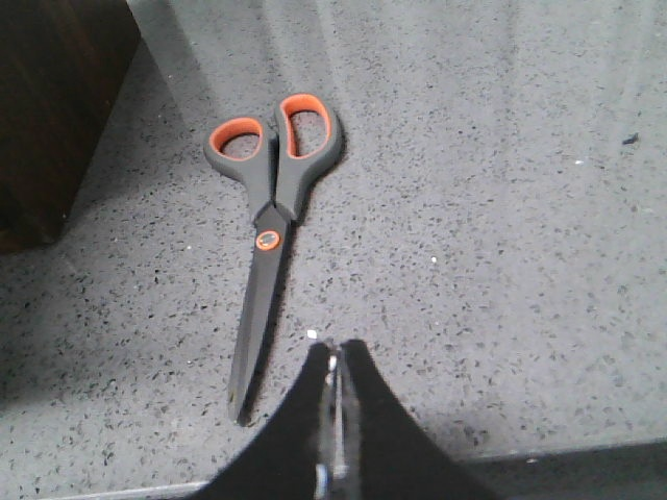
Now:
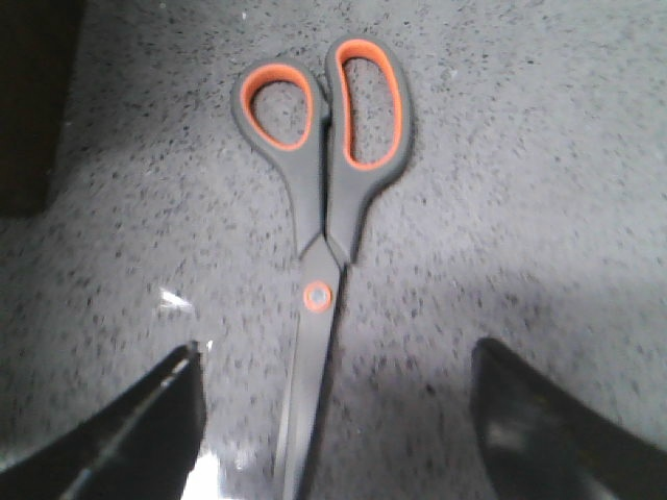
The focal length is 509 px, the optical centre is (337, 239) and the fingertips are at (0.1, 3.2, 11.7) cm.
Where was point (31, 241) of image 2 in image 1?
[44, 262]
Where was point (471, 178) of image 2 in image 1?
[393, 156]
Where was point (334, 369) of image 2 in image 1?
[286, 294]
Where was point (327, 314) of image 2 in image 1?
[277, 250]
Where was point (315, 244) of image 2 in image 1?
[266, 211]
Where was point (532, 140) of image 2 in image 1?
[438, 126]
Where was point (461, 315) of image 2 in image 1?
[394, 238]
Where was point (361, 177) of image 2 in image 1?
[300, 163]
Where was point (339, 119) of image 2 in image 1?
[283, 137]
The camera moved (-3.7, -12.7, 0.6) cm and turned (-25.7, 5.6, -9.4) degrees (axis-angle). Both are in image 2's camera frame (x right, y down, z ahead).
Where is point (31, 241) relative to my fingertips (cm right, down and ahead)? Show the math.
Same point in image 1: (44, 262)
Lens distortion: small
Corrected for the turn = (44, 262) rotated by (25.7, -5.6, 9.4) degrees = (-45, -50)
Parallax in y = -50 - 241 = -291 px
Pixels from centre = -50 - 239 = -289 px
Depth = (focal length * move down - pixels from centre * move ahead) / parallax = (509 * (-12.7) - (-289) * 0.6) / (-291) = (-6464.3 - (-173.4)) / (-291) = -6290.9 / (-291) = 21.6 cm
Right of the camera ≈ -12.8 cm
Down from the camera ≈ 0.1 cm
From the fingertips = (right, down, depth) - fingertips = (-12.8, 0.1, 21.6) - (0.1, 3.2, 11.7) = (-12.9, -3.1, 9.9) cm
Between the fingers? no
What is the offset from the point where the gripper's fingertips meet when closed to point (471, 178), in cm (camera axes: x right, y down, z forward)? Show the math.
Same point in image 1: (393, 156)
Lens distortion: small
Corrected for the turn = (393, 156) rotated by (25.7, -5.6, 9.4) degrees = (385, -105)
Parallax in y = -105 - 178 = -283 px
Pixels from centre = -105 - 239 = -344 px
Depth = (focal length * move down - pixels from centre * move ahead) / parallax = (509 * (-12.7) - (-344) * 0.6) / (-283) = (-6464.3 - (-206.4)) / (-283) = -6257.9 / (-283) = 22.1 cm
Right of the camera = (x - centre x) * depth / focal length = (471 - 337) * 22.1 / 509 = 5.8 cm
Down from the camera = (y - centre y) * depth / focal length = (178 - 239) * 22.1 / 509 = -2.6 cm
From the fingertips = (right, down, depth) - fingertips = (5.8, -2.6, 22.1) - (0.1, 3.2, 11.7) = (5.7, -5.8, 10.4) cm
Between the fingers? no
